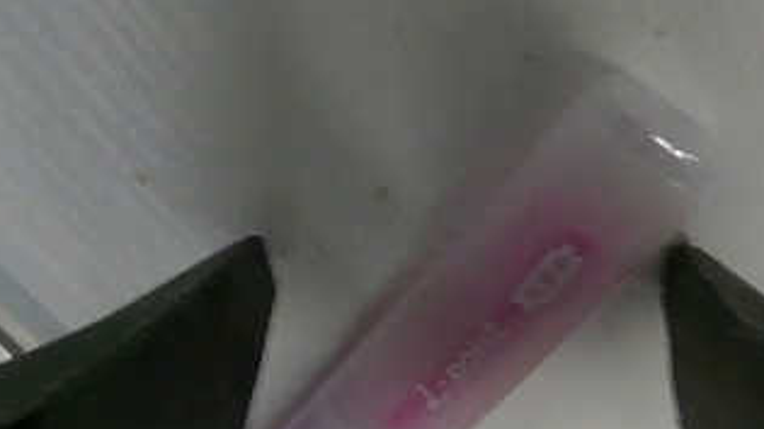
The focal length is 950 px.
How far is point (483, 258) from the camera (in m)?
0.148
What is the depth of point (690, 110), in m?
0.131
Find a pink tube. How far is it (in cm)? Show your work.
Pixel: (457, 355)
Endpoints: (403, 285), (512, 389)
Span in the image = sqrt((512 - 403)**2 + (389 - 285)**2) = 151 px
Actual span ~ 2.4 cm
Depth = focal length * actual span / span in the image = 950 * 2.4 / 151 = 15.1 cm
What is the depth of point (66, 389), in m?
0.087
